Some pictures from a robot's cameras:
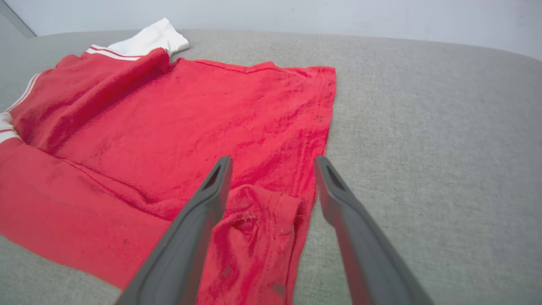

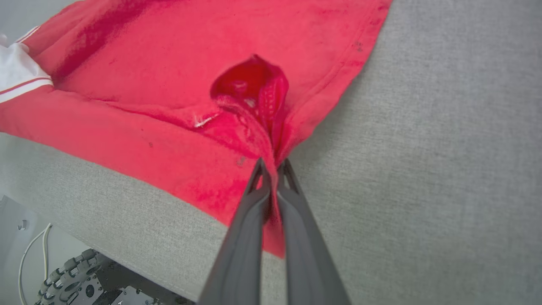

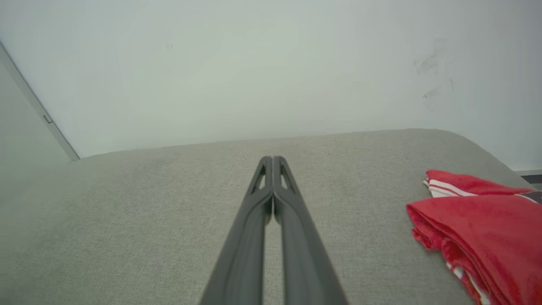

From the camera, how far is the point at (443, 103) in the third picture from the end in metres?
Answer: 0.202
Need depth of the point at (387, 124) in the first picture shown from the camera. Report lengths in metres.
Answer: 0.189
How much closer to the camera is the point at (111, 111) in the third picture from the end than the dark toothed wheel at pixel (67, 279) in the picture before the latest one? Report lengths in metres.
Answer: 0.155
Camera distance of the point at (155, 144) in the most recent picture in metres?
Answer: 0.825
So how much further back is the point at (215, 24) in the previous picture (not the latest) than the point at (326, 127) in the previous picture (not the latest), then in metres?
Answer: 0.053
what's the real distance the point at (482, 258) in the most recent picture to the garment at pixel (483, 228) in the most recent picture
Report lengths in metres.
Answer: 0.043
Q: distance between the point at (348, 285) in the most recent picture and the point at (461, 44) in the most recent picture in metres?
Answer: 0.673
